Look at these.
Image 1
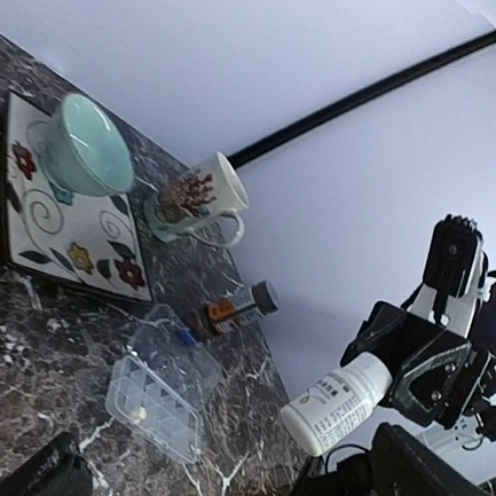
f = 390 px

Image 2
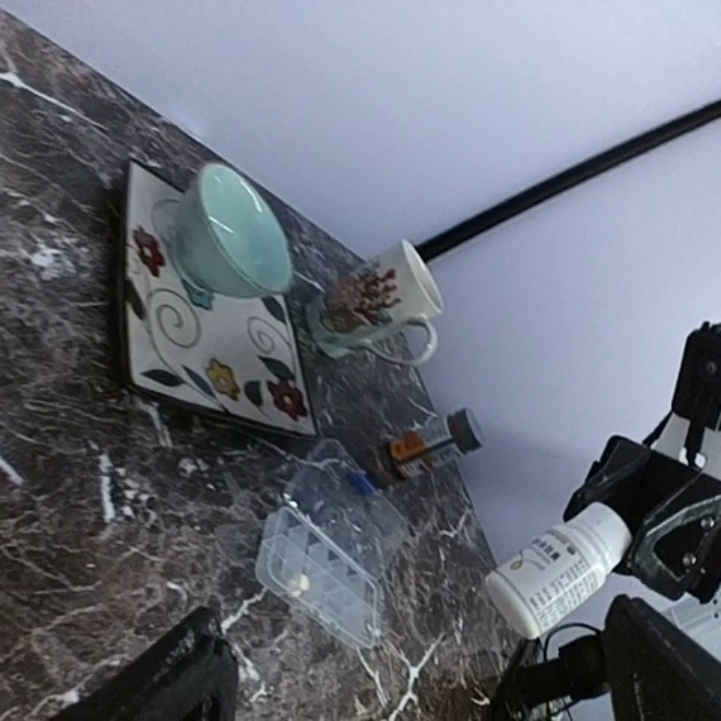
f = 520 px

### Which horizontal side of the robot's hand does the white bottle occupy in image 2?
right

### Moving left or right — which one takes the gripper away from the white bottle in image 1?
left

